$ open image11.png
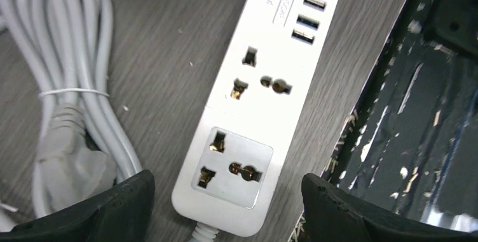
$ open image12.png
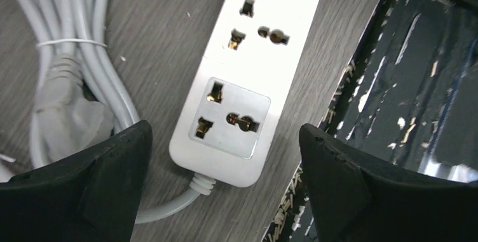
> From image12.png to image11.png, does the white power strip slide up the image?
no
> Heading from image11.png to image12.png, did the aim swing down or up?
down
